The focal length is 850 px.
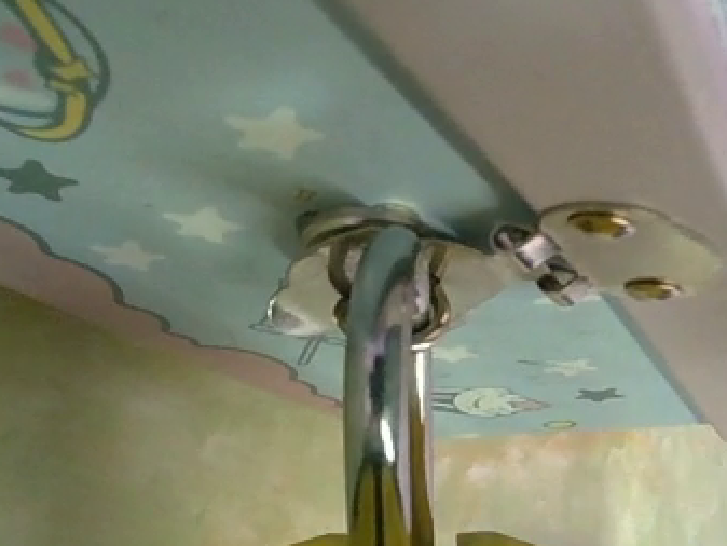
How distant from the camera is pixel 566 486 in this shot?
0.260 m

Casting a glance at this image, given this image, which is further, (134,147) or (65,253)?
(65,253)

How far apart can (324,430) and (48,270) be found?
7.3 cm

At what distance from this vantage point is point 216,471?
0.129 meters

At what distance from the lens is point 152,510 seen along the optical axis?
0.385 ft

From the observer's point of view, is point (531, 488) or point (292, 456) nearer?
point (292, 456)

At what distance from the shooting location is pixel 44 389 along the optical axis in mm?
104

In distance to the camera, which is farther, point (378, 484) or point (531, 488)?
point (531, 488)

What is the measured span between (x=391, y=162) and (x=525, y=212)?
0.041 feet

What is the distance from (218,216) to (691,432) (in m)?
0.406

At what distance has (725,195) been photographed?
6.2 centimetres

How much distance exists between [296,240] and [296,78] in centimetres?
2.4

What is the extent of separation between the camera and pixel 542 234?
69 mm

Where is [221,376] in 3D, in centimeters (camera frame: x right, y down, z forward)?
(-2.2, 1.6, 13.0)

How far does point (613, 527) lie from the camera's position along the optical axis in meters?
0.300

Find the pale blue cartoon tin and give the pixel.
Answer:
(29, 46)

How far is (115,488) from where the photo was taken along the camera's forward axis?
0.112 metres

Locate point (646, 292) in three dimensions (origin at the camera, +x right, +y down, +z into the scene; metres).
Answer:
(0.026, 0.002, 0.076)
